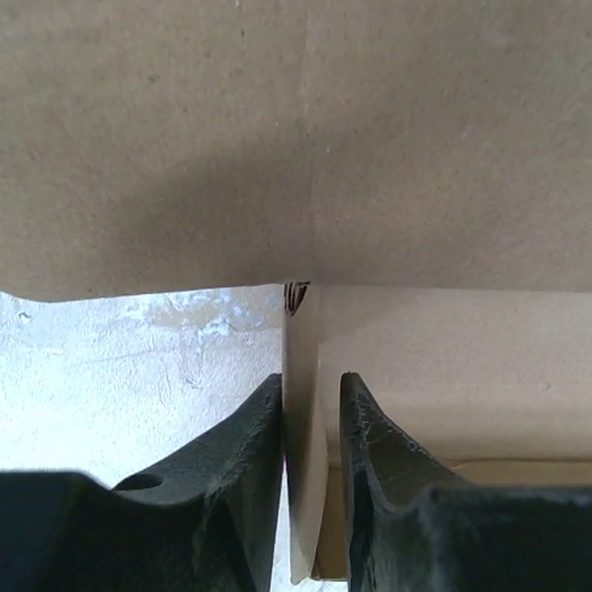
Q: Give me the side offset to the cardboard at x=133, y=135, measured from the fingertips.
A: left 2.4 centimetres
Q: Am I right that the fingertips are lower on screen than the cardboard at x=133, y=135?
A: yes
